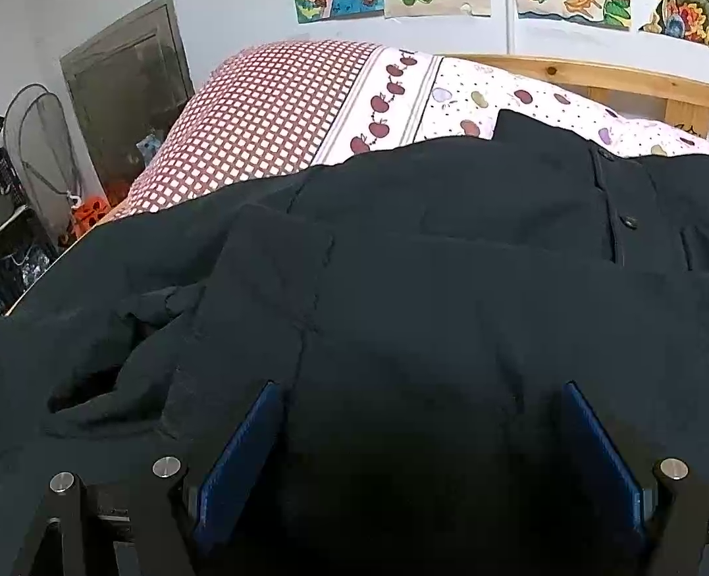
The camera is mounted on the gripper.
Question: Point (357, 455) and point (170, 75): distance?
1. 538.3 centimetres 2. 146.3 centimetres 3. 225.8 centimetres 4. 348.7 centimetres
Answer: 2

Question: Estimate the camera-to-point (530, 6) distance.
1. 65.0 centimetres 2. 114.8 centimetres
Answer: 1

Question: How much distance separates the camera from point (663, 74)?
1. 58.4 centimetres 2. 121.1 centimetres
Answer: 1

